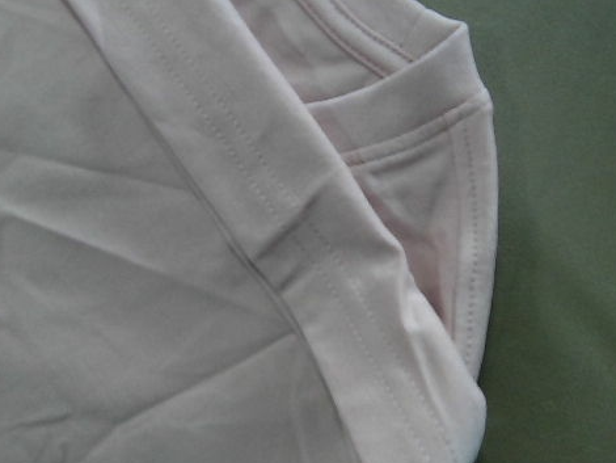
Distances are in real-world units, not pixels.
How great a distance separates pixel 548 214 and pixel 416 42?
0.061 meters

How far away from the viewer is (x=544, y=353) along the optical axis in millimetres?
164

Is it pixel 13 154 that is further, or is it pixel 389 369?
pixel 13 154

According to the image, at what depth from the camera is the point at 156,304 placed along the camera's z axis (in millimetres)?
175

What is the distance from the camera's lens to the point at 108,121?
0.582 ft

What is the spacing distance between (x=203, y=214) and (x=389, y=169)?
0.054 meters

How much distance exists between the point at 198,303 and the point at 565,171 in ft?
0.359

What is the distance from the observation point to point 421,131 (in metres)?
0.169

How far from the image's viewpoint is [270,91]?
0.170m

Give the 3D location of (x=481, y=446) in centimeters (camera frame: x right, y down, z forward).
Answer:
(4.8, 5.9, 16.5)

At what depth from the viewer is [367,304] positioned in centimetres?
16.9

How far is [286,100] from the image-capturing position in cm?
16.9

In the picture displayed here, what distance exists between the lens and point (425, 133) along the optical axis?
0.169m

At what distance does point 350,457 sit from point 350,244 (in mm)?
58

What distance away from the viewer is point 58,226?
7.04 inches

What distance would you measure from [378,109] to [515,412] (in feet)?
0.303

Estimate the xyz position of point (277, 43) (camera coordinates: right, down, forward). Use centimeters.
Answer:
(-0.9, -5.4, 17.5)

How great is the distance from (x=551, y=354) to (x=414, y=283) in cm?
4.2

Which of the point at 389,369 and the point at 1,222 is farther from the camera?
the point at 1,222

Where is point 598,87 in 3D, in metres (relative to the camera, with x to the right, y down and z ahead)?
(0.081, -0.040, 0.165)
